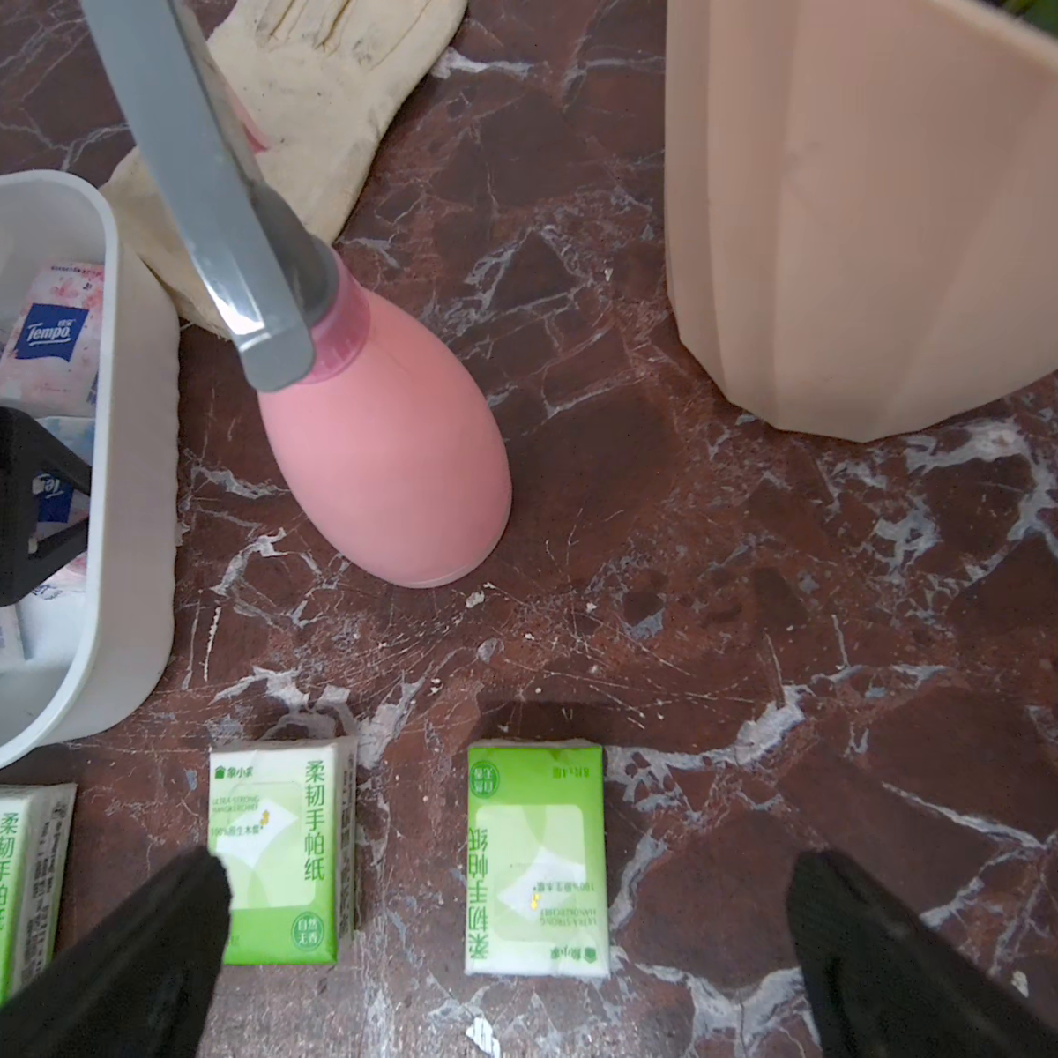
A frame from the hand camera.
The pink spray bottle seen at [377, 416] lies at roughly 166mm from the camera.
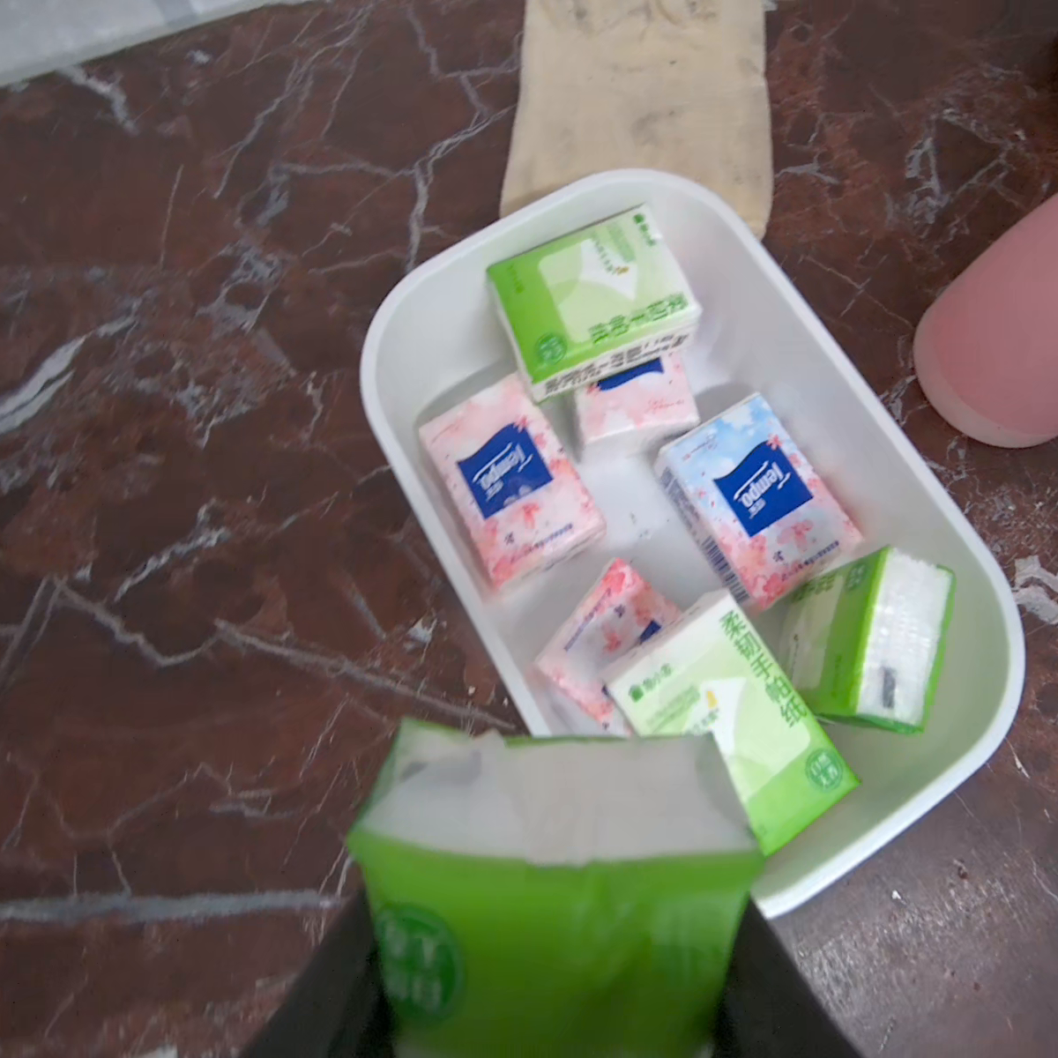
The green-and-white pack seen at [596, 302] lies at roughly 234mm from the camera.
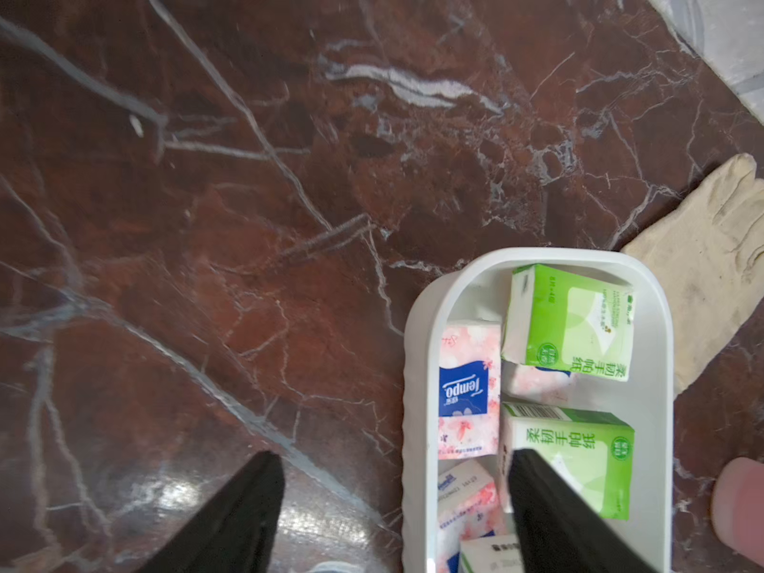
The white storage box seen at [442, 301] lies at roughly 146mm from the camera.
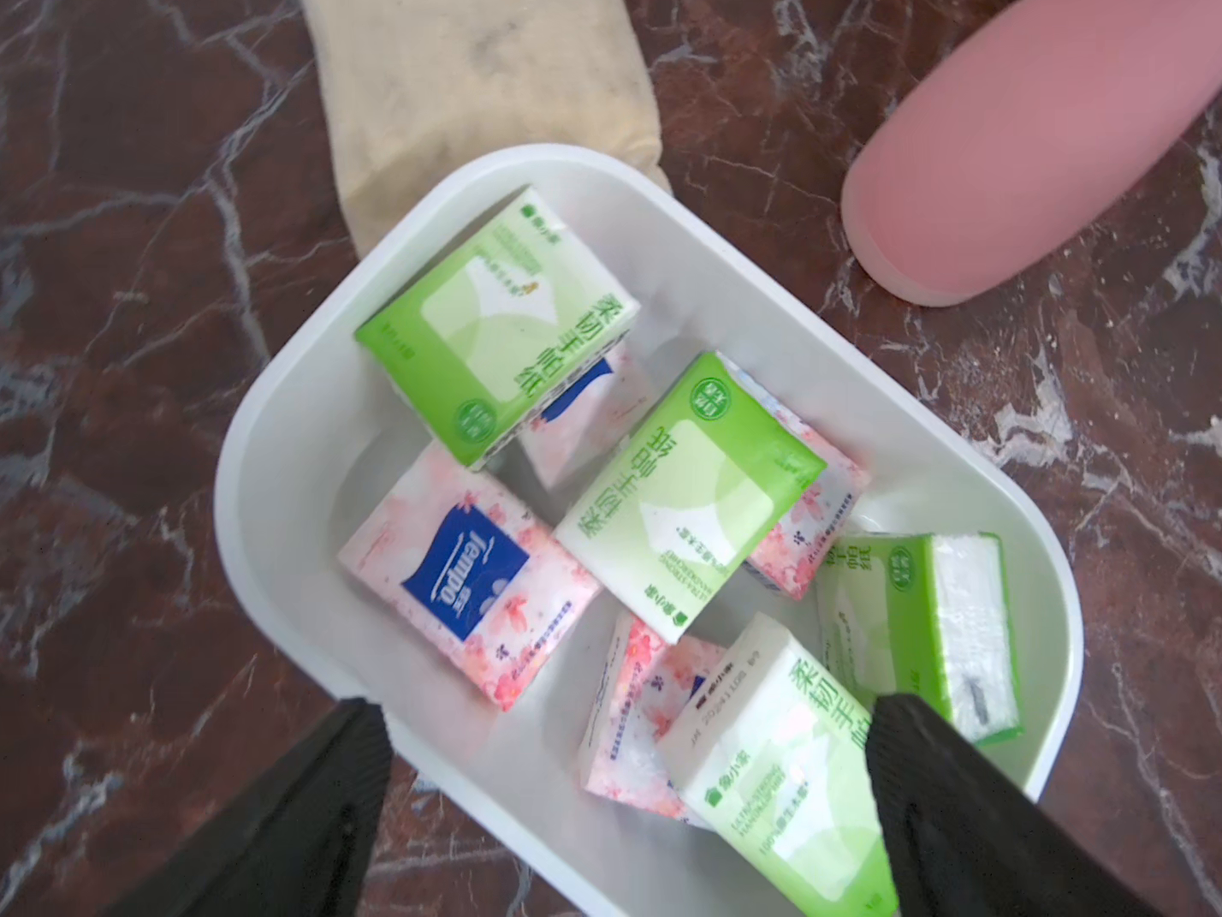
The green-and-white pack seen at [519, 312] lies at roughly 179mm from the camera.
